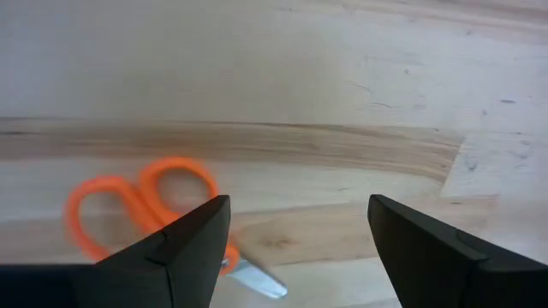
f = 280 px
[request] Sideways adjustment for the scissors? Answer in a sentence.
[reply] It's 66 mm to the left.
[request] Along the direction of approach, how far does the scissors lie ahead of the tips? Tell me briefly.
[reply] Approximately 11 mm.
